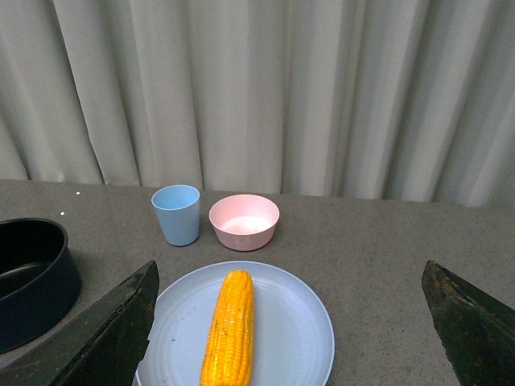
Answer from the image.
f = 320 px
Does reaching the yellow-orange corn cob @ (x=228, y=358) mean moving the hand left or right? left
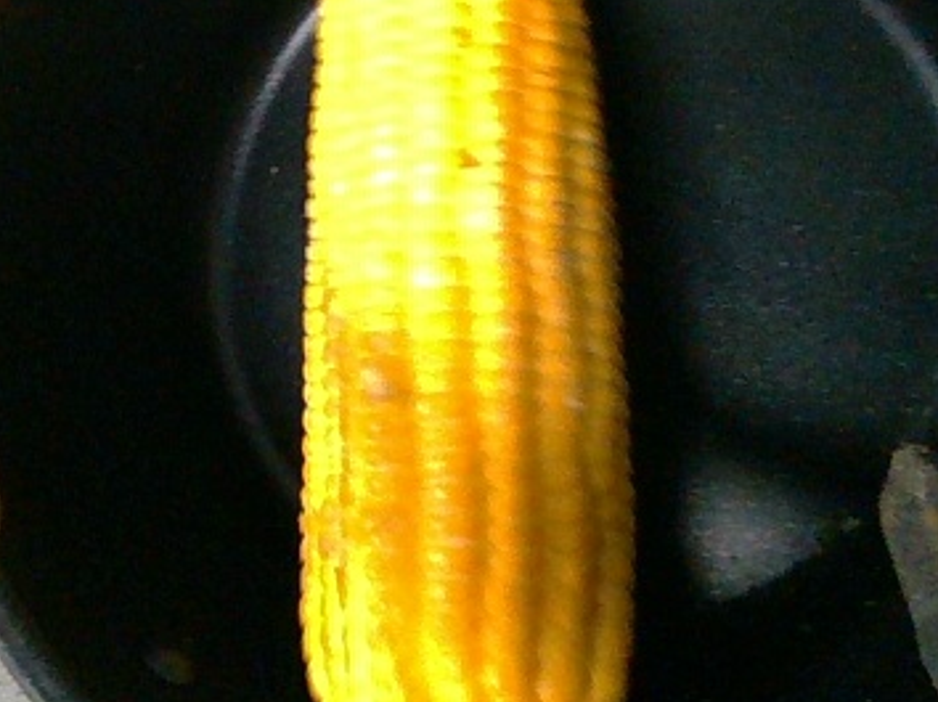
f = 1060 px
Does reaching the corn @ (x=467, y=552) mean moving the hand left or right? right
